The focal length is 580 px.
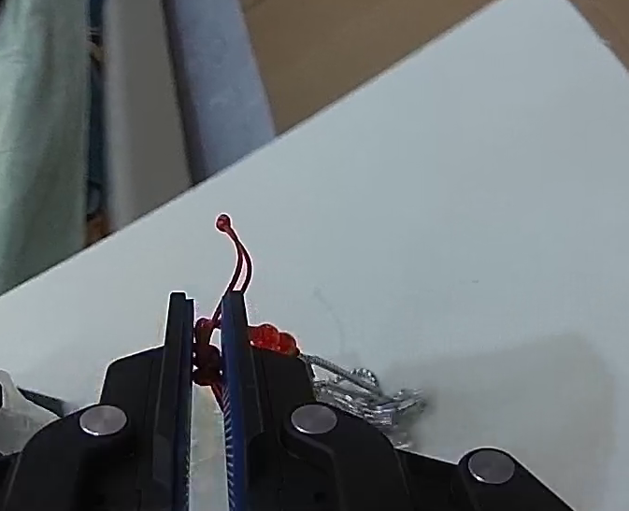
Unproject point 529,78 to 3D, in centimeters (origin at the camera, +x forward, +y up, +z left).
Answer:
(25.3, 7.9, -10.5)

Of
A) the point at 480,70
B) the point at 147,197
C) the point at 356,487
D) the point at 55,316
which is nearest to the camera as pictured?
the point at 356,487

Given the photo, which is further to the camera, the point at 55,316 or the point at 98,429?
the point at 55,316

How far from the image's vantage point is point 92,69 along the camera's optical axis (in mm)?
785

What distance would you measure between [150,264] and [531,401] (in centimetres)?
23.2

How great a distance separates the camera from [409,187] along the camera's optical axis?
0.270 m

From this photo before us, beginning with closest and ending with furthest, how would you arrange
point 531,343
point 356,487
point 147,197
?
point 356,487 → point 531,343 → point 147,197

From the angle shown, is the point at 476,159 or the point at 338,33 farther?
the point at 338,33

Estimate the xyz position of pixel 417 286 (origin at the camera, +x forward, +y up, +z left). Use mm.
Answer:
(251, -14, -45)

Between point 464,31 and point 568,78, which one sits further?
point 464,31

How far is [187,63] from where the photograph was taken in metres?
1.169

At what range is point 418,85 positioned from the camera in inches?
11.29

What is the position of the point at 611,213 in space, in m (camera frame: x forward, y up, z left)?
(0.214, 0.012, -0.123)

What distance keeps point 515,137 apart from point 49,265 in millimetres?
431

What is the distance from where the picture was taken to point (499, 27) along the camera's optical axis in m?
0.270

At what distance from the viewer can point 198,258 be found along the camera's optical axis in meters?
0.321

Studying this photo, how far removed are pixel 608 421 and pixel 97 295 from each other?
0.985 ft

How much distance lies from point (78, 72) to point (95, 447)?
2.418ft

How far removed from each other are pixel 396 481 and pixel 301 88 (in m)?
0.957

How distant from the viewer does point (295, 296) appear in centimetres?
28.1

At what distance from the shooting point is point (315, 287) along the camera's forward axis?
27.7cm

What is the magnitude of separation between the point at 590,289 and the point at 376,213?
110mm

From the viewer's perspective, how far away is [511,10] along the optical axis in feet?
0.880
